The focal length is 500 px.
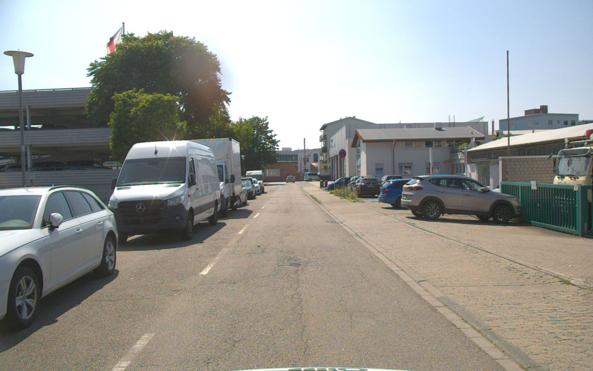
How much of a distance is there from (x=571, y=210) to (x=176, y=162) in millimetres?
12342

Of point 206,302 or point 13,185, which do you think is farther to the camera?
point 13,185

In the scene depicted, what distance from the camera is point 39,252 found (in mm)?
5734

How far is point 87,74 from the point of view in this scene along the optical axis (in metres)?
35.3

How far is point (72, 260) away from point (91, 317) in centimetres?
75

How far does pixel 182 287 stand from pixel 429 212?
41.7 feet

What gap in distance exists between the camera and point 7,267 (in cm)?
512

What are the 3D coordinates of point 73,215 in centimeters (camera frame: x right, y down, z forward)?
(-324, 45, 708)

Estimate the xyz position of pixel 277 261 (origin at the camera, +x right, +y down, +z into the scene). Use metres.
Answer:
(-0.48, 1.51, 10.01)

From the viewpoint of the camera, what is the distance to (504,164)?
21153mm

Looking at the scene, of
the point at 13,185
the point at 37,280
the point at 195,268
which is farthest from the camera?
the point at 13,185

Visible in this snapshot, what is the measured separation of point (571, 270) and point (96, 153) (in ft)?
152

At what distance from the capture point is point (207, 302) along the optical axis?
6.81 m

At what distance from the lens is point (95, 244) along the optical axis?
7366 mm

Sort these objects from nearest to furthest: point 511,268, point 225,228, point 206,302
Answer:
point 206,302 < point 511,268 < point 225,228

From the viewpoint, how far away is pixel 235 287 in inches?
301

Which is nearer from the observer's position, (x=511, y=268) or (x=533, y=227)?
(x=511, y=268)

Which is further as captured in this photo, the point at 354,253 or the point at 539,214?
the point at 539,214

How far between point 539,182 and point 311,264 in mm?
11630

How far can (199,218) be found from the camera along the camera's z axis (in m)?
13.8

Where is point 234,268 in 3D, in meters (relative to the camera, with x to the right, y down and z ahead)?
(-1.23, 1.51, 9.22)

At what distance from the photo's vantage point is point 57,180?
40.1 metres

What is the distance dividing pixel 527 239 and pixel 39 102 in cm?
3866
